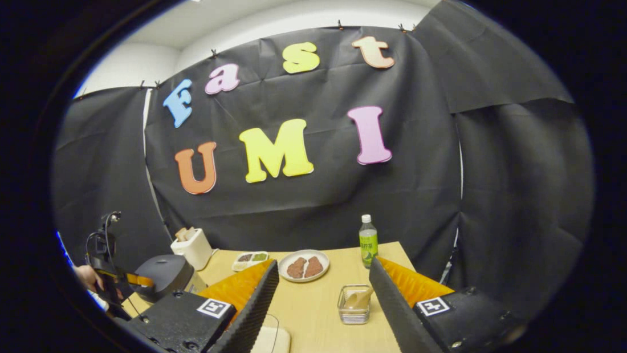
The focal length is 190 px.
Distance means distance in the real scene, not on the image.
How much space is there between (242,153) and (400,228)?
935 millimetres

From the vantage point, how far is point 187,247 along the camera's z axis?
1.967ft

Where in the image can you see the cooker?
[167, 271]

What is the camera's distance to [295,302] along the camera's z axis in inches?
17.16

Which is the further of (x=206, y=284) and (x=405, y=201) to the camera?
(x=405, y=201)

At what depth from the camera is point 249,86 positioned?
873mm

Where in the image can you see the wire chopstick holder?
(354,308)

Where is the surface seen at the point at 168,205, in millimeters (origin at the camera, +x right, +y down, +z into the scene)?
(-955, 184, 910)

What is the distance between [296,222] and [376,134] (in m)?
0.63

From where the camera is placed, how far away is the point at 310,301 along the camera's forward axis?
1.427 ft

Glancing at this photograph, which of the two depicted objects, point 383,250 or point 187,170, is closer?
point 383,250

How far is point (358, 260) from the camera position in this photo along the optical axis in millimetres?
621

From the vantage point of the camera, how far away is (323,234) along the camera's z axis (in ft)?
2.91

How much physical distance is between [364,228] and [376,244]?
78 mm

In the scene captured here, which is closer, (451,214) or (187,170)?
(451,214)

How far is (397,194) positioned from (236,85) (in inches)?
43.07

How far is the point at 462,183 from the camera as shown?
712 mm

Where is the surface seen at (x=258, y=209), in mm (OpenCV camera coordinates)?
(-286, 190, 906)

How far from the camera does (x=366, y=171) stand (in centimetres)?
83.6
